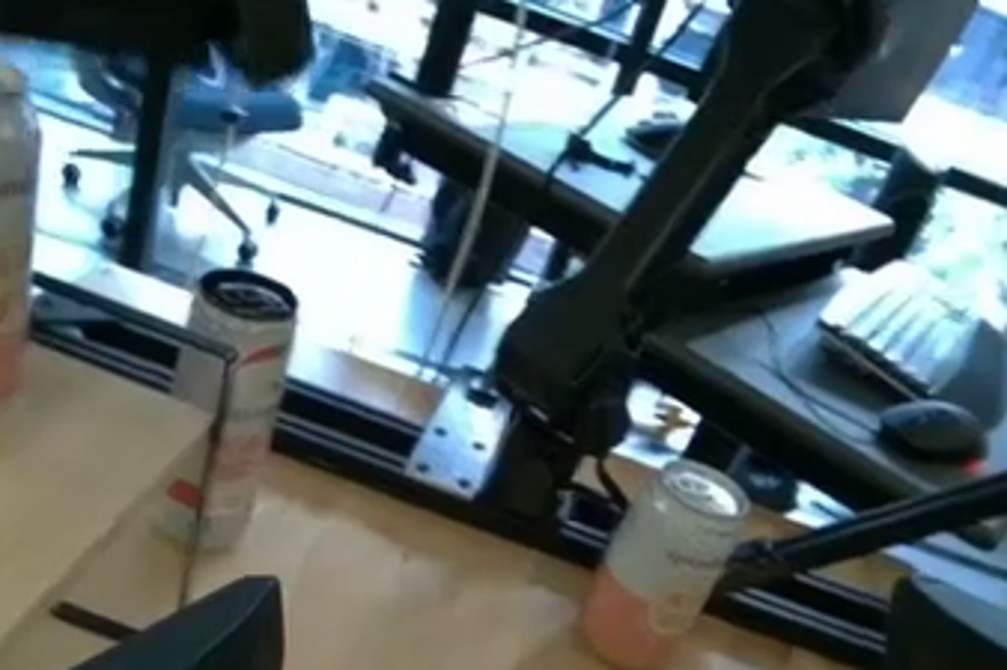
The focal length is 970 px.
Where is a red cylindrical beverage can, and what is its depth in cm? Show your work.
Location: (683, 522)
Opposite edges: (609, 662), (712, 471)
Size in the image = √((712 - 609)² + (662 - 471)²) = 217 px
Real size ≈ 13.3 cm
Distance from the camera = focal length · real size / size in the image = 970 · 13.3 / 217 = 59.5 cm
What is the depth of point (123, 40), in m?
0.293
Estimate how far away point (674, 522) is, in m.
0.546
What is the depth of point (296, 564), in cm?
58.1
